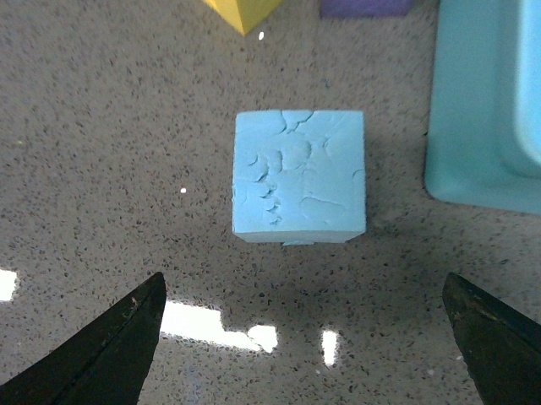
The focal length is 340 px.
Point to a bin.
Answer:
(472,101)

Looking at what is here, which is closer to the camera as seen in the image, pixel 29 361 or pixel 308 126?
pixel 308 126

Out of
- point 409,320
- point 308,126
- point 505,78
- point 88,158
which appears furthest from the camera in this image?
point 88,158

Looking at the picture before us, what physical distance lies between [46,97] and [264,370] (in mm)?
228

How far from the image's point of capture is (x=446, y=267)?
19.4cm

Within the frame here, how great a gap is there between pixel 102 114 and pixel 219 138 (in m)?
0.082

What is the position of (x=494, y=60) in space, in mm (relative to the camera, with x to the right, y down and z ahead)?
(85, -56, 127)

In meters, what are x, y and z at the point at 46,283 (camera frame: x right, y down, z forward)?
(-0.140, 0.048, 0.207)

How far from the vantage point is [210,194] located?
0.688ft

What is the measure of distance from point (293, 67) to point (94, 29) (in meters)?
0.144

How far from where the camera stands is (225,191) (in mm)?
209

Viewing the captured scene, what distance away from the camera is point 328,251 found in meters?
0.200

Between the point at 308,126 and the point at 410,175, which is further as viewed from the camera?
the point at 410,175

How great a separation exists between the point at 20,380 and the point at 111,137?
0.609 ft

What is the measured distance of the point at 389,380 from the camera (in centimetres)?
18.6

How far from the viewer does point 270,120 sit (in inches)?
6.08

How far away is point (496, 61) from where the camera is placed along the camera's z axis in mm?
125

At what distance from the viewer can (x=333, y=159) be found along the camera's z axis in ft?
0.490

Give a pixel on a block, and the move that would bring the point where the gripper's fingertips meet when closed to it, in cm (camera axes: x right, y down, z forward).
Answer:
(300, 175), offset (0.5, -3.6, 4.9)
